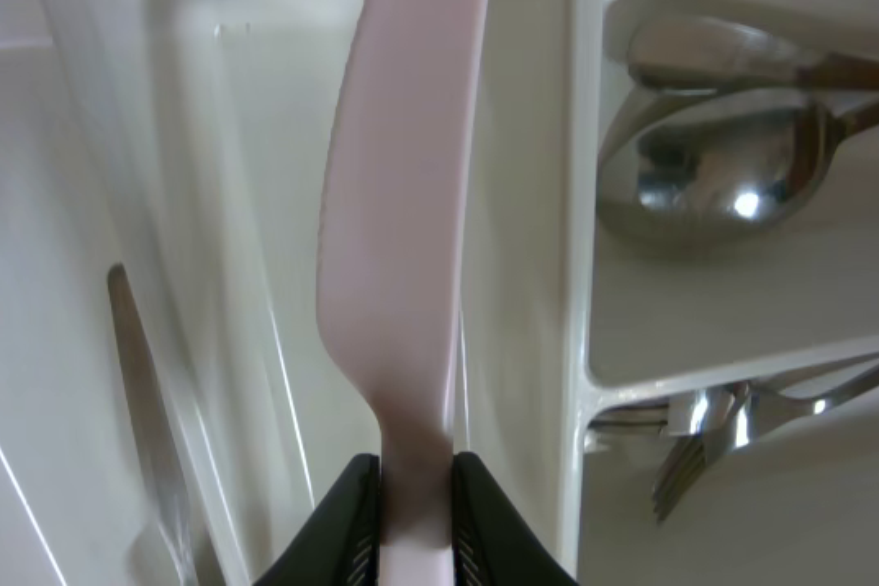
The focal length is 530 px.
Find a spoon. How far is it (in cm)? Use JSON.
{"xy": [719, 167], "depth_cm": 14.7}
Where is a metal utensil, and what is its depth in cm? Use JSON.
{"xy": [151, 431], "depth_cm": 15.5}
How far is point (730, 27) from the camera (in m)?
0.134
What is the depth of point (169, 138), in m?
0.127
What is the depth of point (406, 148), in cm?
8.1
